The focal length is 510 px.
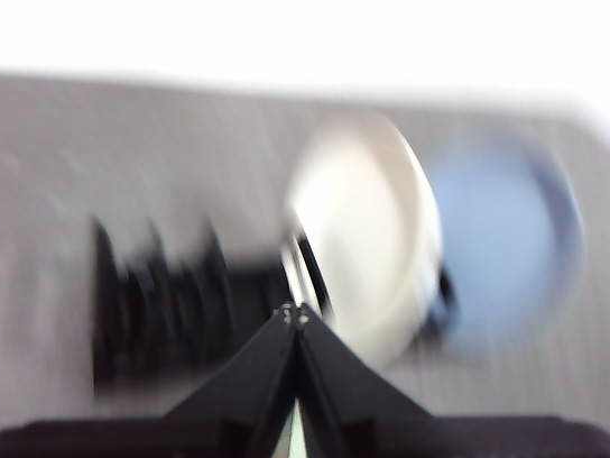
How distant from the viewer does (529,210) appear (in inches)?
19.67

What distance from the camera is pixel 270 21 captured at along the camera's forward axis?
0.770m

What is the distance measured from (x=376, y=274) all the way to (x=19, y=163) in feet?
1.417

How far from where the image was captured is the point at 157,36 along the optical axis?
2.394 feet

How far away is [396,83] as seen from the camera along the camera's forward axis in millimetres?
903

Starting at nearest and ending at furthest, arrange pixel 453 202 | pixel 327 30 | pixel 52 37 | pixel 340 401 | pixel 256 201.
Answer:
pixel 340 401 → pixel 453 202 → pixel 256 201 → pixel 52 37 → pixel 327 30

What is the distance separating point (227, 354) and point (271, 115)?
415mm

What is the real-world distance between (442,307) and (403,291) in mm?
143

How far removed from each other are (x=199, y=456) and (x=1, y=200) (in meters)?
0.581

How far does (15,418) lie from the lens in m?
0.395

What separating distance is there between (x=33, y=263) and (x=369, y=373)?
19.17 inches

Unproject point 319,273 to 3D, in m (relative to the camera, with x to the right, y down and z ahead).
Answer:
(0.013, 0.041, 0.472)

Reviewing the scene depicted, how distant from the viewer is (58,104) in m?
0.668

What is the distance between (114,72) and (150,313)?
0.439m

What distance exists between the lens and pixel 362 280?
46.1 centimetres

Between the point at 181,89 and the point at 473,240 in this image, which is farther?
the point at 181,89

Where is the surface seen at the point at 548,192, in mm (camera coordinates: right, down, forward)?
(229, -34, 484)

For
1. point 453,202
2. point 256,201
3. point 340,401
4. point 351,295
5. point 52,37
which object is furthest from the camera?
point 52,37

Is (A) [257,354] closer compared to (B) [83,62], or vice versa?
(A) [257,354]

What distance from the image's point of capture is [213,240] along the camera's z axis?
22.38 inches

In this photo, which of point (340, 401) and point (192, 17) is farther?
point (192, 17)

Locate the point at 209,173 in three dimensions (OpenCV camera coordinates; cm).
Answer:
(-12.3, -7.1, 64.7)

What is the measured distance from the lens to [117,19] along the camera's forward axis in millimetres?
695
